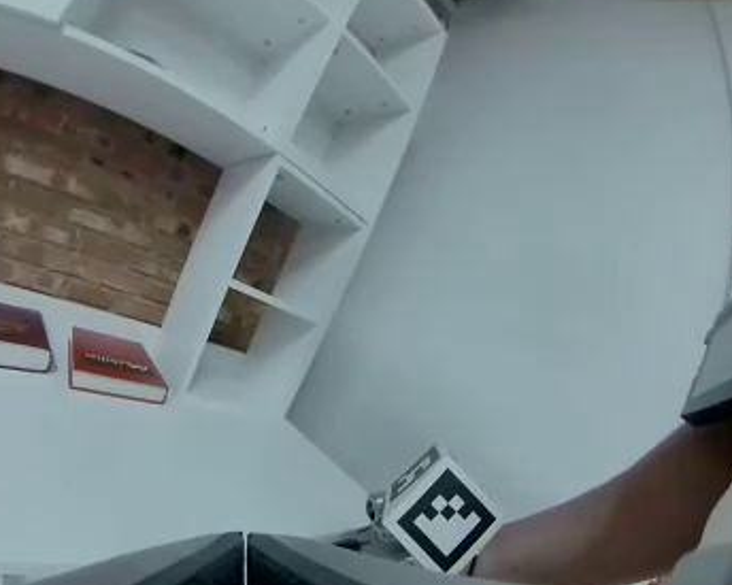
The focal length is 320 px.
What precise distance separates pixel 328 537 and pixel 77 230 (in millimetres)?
807

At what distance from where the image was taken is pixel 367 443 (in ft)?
3.05

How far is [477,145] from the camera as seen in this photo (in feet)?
3.72

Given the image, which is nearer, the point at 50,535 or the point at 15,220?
the point at 50,535

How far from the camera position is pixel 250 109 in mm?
703

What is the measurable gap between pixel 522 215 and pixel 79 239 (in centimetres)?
114.5

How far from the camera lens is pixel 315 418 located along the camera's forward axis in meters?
1.05

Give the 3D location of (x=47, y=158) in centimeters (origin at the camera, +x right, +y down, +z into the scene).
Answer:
(-63.5, -35.1, 48.1)

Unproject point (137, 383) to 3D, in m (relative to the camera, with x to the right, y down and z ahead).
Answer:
(-0.370, 0.139, 0.422)

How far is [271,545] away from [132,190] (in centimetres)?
83.0

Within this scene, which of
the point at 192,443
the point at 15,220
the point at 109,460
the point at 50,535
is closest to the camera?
the point at 50,535

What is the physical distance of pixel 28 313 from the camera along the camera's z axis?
1.326 ft

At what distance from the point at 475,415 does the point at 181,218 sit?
905 millimetres

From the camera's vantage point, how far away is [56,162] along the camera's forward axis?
497 millimetres

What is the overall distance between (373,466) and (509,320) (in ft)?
1.82

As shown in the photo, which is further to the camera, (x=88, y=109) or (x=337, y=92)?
(x=337, y=92)

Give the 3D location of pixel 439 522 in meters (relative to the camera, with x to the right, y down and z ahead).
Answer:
(0.059, 0.145, 0.186)

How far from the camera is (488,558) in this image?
19.7 centimetres

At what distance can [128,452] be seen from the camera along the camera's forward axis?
28.8 cm

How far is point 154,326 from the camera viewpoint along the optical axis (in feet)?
2.21

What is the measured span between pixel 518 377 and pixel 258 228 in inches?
31.09

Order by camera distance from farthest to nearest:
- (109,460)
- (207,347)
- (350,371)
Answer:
1. (350,371)
2. (207,347)
3. (109,460)

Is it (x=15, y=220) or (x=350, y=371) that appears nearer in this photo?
(x=15, y=220)
